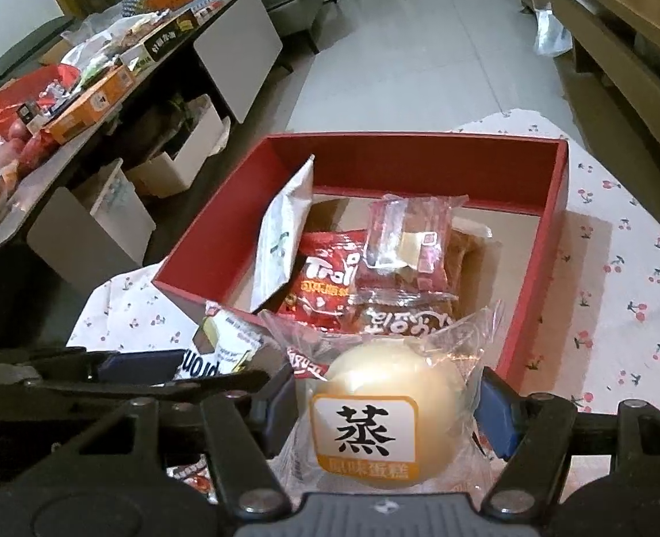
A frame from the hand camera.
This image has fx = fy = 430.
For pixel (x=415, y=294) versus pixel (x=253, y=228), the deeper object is pixel (x=253, y=228).
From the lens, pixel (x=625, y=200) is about 11.2 in away.
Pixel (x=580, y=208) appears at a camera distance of 11.7 in.
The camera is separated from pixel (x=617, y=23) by 15.1 in.
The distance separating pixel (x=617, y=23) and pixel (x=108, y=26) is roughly 79.4 in.
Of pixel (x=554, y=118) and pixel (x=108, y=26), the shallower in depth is pixel (x=554, y=118).
